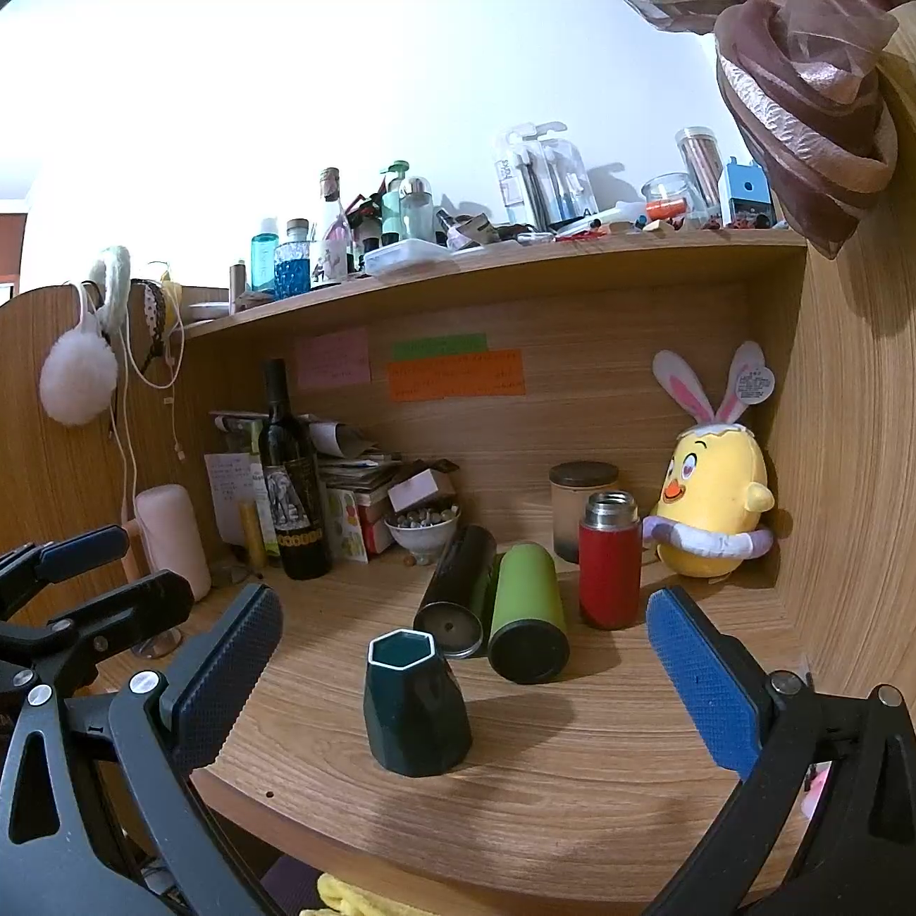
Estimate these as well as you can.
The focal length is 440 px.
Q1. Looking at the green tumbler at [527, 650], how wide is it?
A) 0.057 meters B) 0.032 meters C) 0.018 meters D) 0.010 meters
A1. A) 0.057 meters

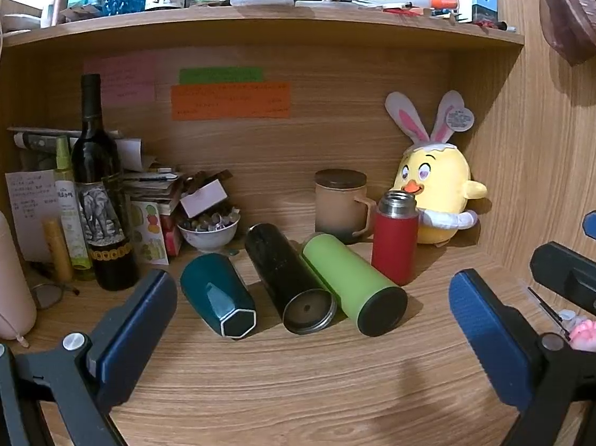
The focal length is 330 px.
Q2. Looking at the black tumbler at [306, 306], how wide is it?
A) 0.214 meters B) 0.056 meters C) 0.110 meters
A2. B) 0.056 meters

